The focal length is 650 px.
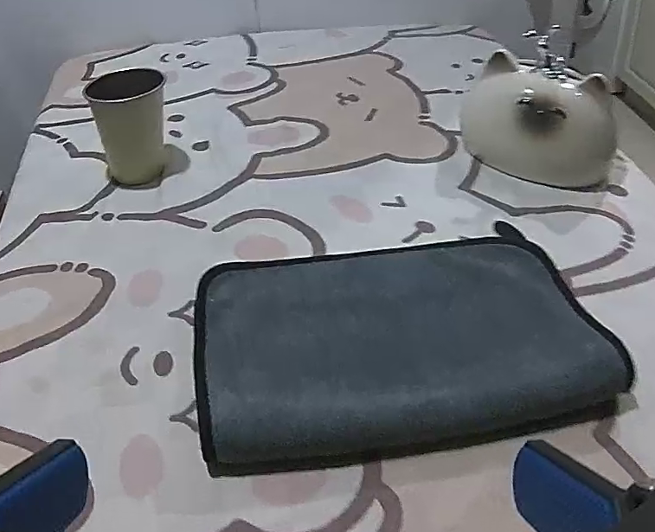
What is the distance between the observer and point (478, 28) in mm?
1056

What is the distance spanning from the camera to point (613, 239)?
58.9 cm

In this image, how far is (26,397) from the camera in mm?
431

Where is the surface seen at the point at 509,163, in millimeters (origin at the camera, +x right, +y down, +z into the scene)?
(194, -111, 667)

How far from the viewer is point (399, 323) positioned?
1.591 ft

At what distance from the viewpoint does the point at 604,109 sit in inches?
24.56

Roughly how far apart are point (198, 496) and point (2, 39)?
884 millimetres

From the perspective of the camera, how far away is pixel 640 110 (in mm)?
2531

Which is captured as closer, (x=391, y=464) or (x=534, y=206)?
(x=391, y=464)

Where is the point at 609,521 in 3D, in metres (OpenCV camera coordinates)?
(0.049, 0.043, 0.098)

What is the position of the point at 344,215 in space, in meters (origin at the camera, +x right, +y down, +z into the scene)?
(0.016, -0.047, 0.607)

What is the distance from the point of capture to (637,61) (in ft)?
8.115

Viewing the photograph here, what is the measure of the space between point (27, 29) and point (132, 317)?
2.274 feet

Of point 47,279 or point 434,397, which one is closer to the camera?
point 434,397

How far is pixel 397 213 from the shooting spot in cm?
61.1

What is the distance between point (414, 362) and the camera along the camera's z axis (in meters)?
0.452

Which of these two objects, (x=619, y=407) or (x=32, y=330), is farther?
(x=32, y=330)

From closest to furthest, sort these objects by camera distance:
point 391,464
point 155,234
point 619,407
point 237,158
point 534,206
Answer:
point 391,464, point 619,407, point 155,234, point 534,206, point 237,158

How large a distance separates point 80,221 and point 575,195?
0.509 metres

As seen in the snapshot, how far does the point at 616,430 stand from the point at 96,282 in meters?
0.433

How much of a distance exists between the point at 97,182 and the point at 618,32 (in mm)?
2576

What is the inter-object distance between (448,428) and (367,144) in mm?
399

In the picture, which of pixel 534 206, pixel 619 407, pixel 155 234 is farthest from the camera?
pixel 534 206
